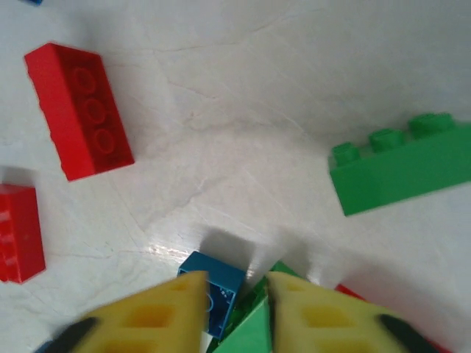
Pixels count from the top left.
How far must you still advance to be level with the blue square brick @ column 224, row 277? roughly 42 millimeters
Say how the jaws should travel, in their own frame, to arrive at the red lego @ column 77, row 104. 76 millimeters left, 43 millimeters up, 70 millimeters forward
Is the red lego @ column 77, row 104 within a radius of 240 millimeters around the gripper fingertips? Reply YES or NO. YES
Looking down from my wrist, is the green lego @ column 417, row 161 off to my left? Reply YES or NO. NO
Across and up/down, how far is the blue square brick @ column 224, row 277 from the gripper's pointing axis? 5 millimeters left, 39 millimeters down
